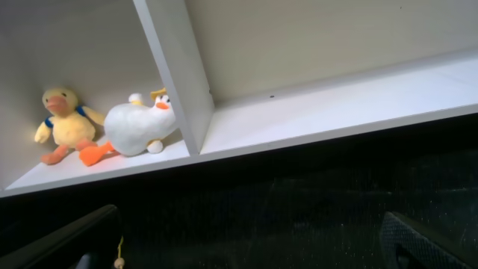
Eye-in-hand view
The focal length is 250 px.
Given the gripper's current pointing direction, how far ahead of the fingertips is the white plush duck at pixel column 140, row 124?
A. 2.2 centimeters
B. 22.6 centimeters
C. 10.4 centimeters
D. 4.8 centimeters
B.
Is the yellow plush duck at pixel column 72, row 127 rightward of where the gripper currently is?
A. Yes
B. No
B.
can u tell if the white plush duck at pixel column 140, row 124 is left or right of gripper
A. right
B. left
B.
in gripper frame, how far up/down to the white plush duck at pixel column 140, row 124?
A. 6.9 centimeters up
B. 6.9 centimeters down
B.
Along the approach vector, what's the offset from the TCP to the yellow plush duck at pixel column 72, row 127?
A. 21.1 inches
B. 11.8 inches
B.
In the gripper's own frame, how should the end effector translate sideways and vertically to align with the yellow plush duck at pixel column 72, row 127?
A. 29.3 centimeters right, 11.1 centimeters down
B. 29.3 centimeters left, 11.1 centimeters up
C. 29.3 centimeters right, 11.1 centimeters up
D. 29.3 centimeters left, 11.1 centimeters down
D.
